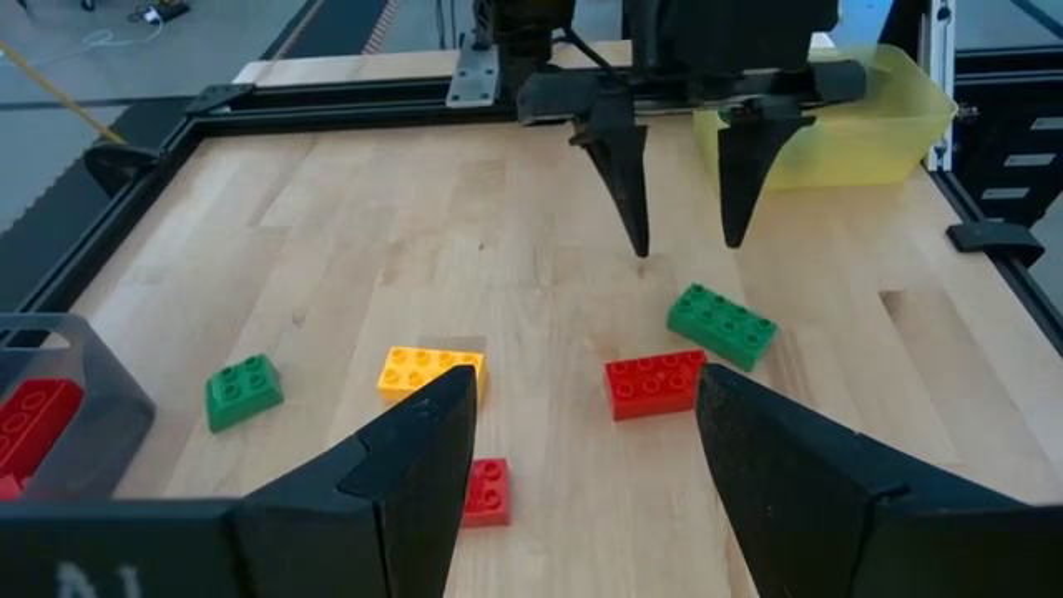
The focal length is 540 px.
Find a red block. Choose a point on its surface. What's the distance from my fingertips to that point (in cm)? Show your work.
Where the fingertips would meet: pixel (585, 398), depth: about 11.0 cm
Red block: pixel (651, 382), depth: about 32.6 cm
Ahead = object depth - fingertip depth = 32.6 - 11.0 = 21.6 cm
Right of the fingertips: about 6.0 cm
Down from the fingertips: about 2.9 cm
Straight-line distance = sqrt(ahead^2 + right^2 + down^2) = sqrt(21.6^2 + 6.0^2 + 2.9^2) = 22.6 cm
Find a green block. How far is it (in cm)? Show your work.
Pixel: (710, 321)
Edges: (677, 303), (765, 350)
Size in pixels = sqrt((765 - 677)^2 + (350 - 303)^2) = 100 px
True size: about 6.3 cm
Depth = focal length * true size / size in pixels = 540 * 6.3 / 100 = 34.0 cm
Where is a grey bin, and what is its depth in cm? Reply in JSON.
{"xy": [78, 472], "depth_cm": 29.9}
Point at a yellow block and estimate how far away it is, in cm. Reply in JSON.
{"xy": [416, 366], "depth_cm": 34.7}
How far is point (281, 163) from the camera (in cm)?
54.7
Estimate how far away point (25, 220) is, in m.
1.998
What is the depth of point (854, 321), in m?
0.369
